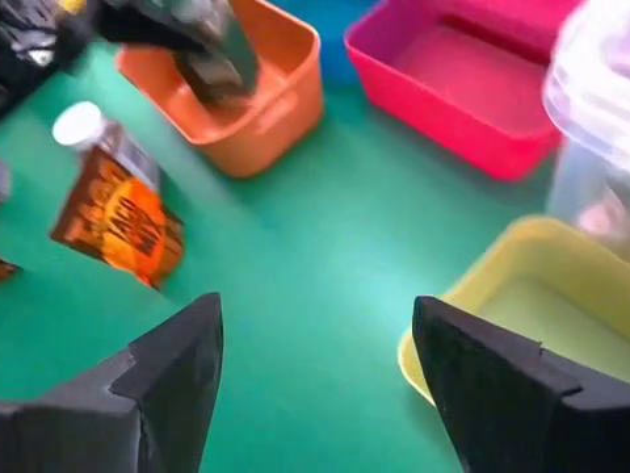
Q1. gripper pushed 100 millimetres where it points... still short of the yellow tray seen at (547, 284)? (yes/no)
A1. Yes

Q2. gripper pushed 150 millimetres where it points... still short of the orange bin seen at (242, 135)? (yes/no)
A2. Yes

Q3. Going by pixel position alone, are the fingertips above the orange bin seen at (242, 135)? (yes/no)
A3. No.

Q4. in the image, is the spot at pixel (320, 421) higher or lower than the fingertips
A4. In the image, the spot at pixel (320, 421) appears lower than the fingertips.

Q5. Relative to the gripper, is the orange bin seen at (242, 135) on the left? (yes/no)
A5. Yes

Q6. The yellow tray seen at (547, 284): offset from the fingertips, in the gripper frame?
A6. It's 17.2 centimetres right, 7.5 centimetres down and 16.7 centimetres forward in the gripper's frame.

